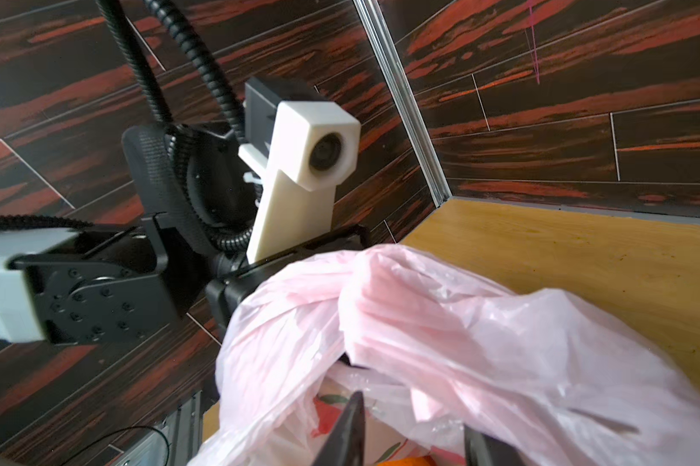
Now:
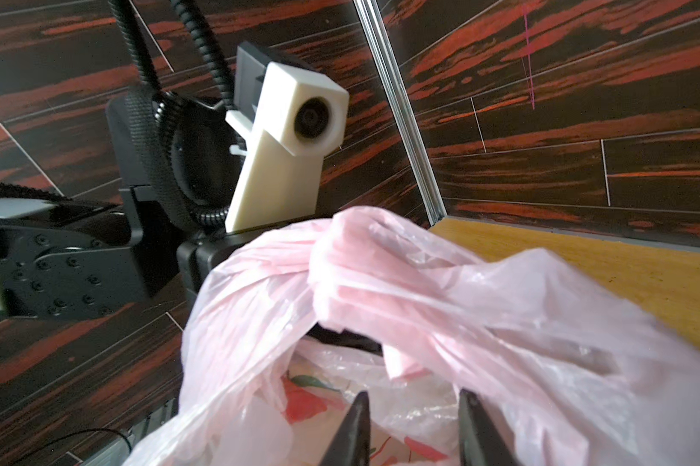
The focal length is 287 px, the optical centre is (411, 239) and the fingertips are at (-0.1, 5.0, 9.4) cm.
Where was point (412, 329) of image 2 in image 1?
[435, 375]
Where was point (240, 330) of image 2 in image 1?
[272, 358]
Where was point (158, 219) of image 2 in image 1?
[180, 242]
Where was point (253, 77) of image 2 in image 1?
[264, 115]
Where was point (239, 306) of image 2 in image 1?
[269, 336]
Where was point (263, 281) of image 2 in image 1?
[291, 311]
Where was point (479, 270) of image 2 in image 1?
[501, 306]
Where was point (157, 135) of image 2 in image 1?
[172, 169]
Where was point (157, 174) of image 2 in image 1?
[175, 204]
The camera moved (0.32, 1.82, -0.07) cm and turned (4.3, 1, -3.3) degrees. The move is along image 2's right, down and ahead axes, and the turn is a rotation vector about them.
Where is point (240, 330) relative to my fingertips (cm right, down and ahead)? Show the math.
Match in image 1: (272, 358)
Lens distortion: small
Without the rotation = (272, 358) rotated by (-4.3, -1, 3.3) degrees = (253, 376)
Shift in y = 376 - 330 = 46 px
Pixels from centre = 376 - 239 = 137 px
Depth = (focal length · move down - pixels from centre · move ahead) / shift = (287 · 1.82 - 137 · (-0.07)) / 46 = (522.34 - (-9.59)) / 46 = 531.93 / 46 = 11.6 cm
Right of the camera ≈ -6.9 cm
Down from the camera ≈ 3.5 cm
Offset = (right, down, depth) - fingertips = (-6.9, 3.5, 11.6) - (-0.1, 5.0, 9.4) = (-6.8, -1.5, 2.2) cm
Between the fingers? no
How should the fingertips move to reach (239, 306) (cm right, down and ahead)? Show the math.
Match in image 1: (269, 336)
Lens distortion: small
Without the rotation = (269, 336) rotated by (-4.3, -1, 3.3) degrees = (252, 353)
Shift in y = 353 - 306 = 47 px
Pixels from centre = 353 - 239 = 114 px
Depth = (focal length · move down - pixels from centre · move ahead) / shift = (287 · 1.82 - 114 · (-0.07)) / 47 = (522.34 - (-7.98)) / 47 = 530.32 / 47 = 11.3 cm
Right of the camera = (x - centre x) · depth / focal length = (239 - 411) · 11.3 / 287 = -6.8 cm
Down from the camera = (y - centre y) · depth / focal length = (306 - 239) · 11.3 / 287 = 2.6 cm
Offset = (right, down, depth) - fingertips = (-6.8, 2.6, 11.3) - (-0.1, 5.0, 9.4) = (-6.7, -2.4, 1.9) cm
Between the fingers? no
